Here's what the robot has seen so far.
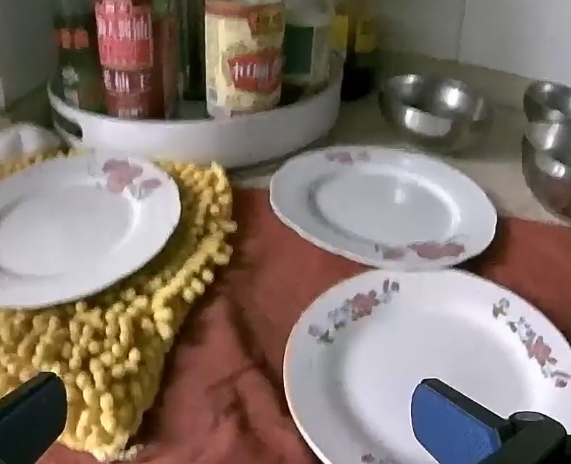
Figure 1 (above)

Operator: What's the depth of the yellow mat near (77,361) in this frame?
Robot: Close to 26.5 cm.
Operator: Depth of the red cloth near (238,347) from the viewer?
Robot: It's about 29.5 cm away.
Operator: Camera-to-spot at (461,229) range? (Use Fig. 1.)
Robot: Close to 39.0 cm.
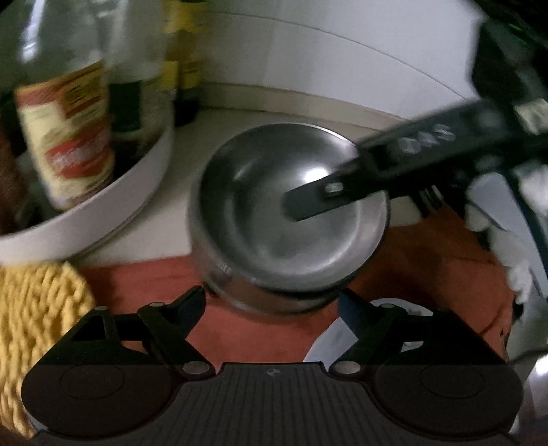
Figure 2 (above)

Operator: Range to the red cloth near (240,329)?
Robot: The depth is 18.0 cm.
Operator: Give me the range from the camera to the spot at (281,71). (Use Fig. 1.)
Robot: Roughly 43.0 cm from the viewpoint.
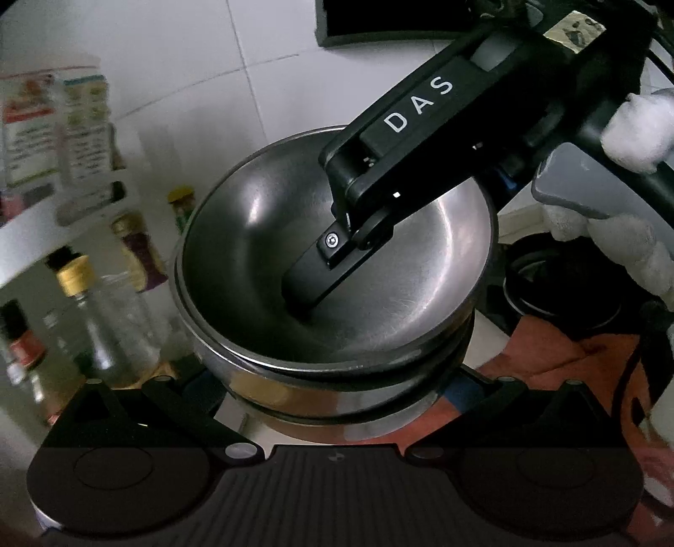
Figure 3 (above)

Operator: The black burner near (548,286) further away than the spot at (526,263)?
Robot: no
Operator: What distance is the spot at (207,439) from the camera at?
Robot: Roughly 6.5 cm.
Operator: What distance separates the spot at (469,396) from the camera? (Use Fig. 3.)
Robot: It's 10.1 cm away.
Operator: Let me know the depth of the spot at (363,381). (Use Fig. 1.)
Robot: It's about 28.2 cm away.
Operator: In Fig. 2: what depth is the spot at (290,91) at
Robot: 39.7 cm from the camera.
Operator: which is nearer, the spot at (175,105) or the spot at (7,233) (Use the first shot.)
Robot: I'd say the spot at (7,233).
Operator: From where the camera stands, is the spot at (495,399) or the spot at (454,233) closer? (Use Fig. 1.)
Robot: The spot at (495,399) is nearer.
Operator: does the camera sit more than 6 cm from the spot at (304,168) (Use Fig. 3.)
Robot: yes
